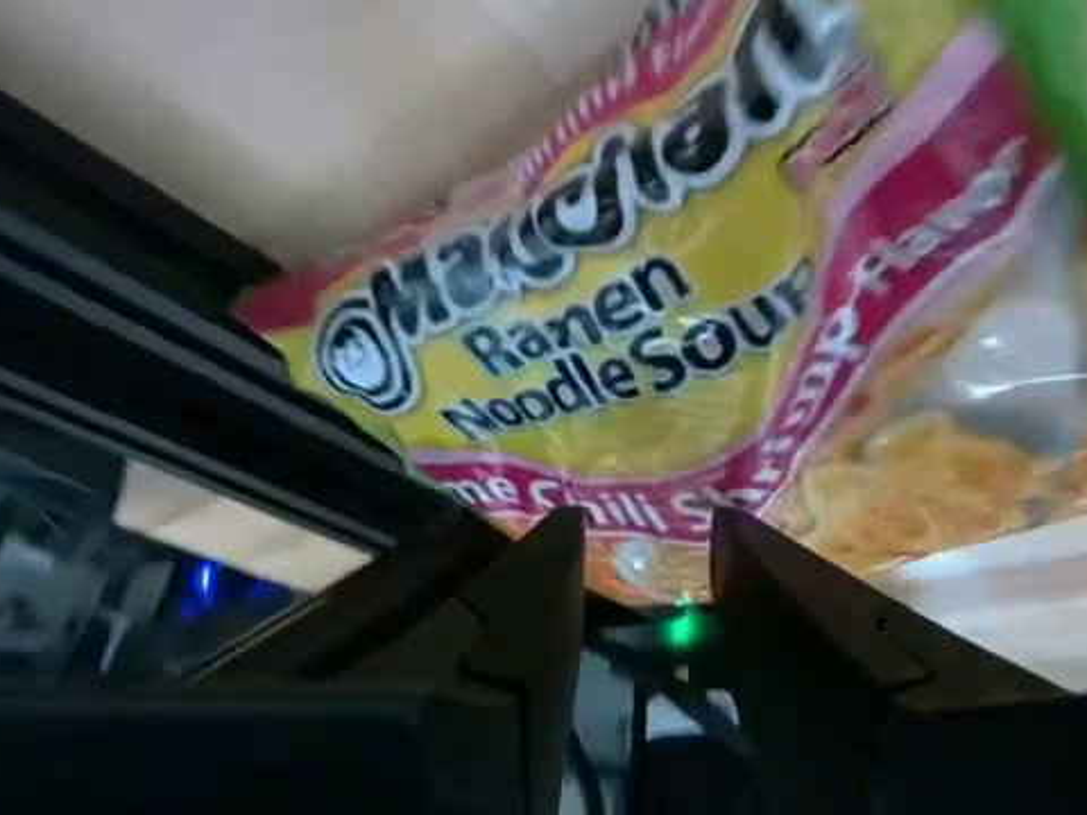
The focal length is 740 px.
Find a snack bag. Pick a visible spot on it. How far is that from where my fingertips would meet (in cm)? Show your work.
Where the fingertips would meet: at (650, 536), depth ≈ 10.9 cm
Snack bag: at (764, 306), depth ≈ 9.8 cm
Forward = object depth - fingertip depth = 9.8 - 10.9 = -1.1 cm
Right of the fingertips ≈ 1.4 cm
Down from the fingertips ≈ -3.2 cm
Distance = √(forward² + right² + down²) = √((-1.1)² + 1.4² + (-3.2)²) = 3.7 cm
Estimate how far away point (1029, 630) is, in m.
0.285
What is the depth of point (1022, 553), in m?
0.230
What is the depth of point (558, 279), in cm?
10.5
